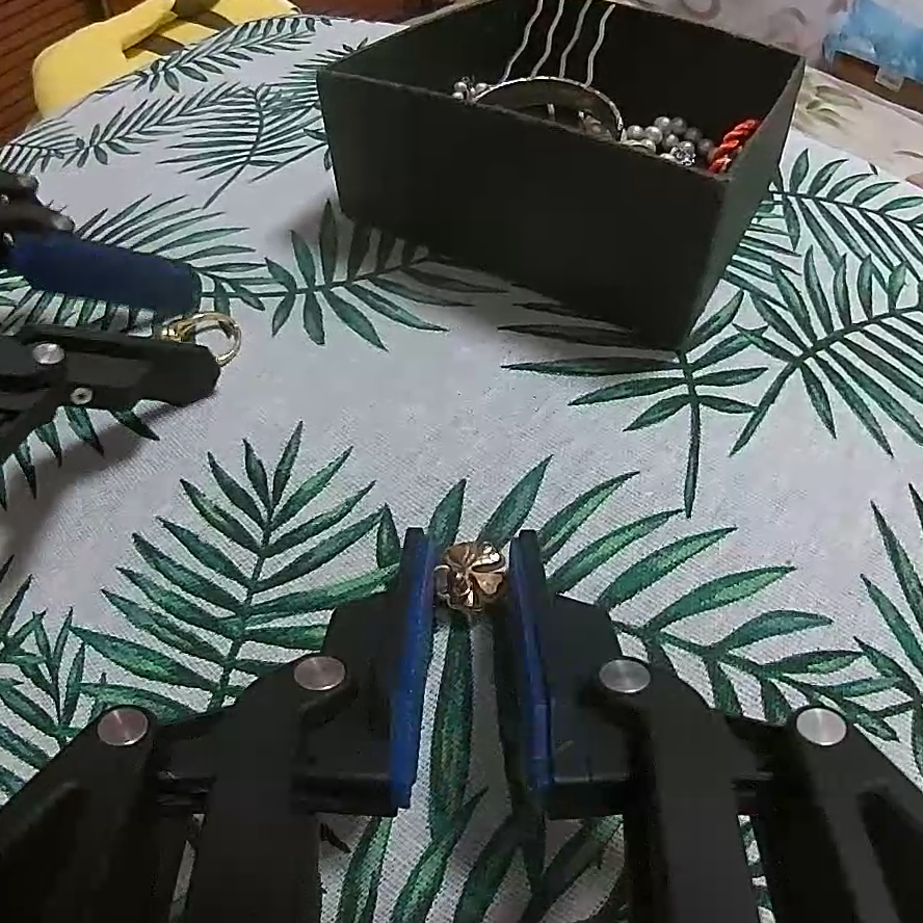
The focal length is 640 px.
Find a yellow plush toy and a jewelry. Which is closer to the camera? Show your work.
Yellow plush toy: pixel (101, 51), depth ≈ 52.0 cm
Jewelry: pixel (471, 572), depth ≈ 12.5 cm
Compare the depths: 12.5 < 52.0
Closer to the camera: jewelry
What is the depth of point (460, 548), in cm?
13.0
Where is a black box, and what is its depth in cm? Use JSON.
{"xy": [627, 234], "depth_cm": 15.5}
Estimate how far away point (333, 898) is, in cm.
8.8
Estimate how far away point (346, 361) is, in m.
0.173
